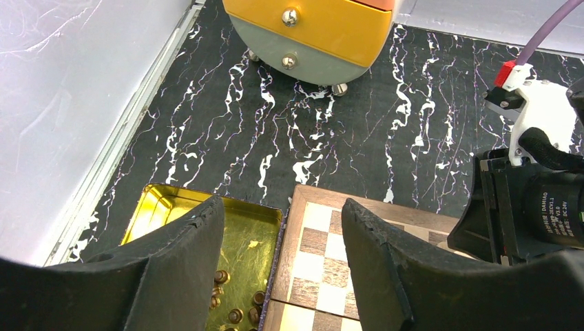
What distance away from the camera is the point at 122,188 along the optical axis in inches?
16.04

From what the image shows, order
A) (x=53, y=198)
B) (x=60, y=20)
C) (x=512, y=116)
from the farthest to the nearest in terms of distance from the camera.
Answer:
1. (x=53, y=198)
2. (x=60, y=20)
3. (x=512, y=116)

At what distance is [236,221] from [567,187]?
321 millimetres

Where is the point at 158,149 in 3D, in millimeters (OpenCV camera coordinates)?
(-187, -27, 434)

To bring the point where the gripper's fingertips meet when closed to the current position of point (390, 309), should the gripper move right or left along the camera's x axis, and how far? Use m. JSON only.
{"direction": "right", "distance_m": 0.031}

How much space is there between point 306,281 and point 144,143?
0.989 ft

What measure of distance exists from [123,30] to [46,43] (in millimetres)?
133

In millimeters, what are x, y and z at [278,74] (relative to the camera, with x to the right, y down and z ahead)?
(-14, -157, 499)

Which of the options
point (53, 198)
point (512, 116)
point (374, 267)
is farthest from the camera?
point (53, 198)

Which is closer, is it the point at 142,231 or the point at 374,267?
the point at 374,267

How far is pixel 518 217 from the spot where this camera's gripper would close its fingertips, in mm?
200

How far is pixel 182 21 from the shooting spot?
56.5 cm

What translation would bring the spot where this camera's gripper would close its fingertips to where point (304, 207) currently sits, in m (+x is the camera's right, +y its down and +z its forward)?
(0.025, 0.031, 0.228)

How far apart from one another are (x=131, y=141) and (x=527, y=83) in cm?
47.0

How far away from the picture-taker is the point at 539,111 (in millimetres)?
222

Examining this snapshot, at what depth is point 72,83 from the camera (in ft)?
1.259

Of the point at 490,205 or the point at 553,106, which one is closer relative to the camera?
the point at 553,106

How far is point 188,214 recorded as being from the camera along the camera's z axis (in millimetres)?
116

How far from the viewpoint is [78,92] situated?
395 millimetres

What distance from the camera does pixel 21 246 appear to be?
1.188ft

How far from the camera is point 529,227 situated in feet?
0.741

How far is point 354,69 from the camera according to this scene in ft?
1.310

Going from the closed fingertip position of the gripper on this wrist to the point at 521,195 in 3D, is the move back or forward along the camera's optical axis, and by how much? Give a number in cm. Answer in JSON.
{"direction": "forward", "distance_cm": 8.0}

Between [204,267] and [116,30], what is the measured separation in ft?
1.514

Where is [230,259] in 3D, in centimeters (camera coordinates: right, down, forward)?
(-6.9, 11.1, 36.4)

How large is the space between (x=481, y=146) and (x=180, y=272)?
49.6 cm
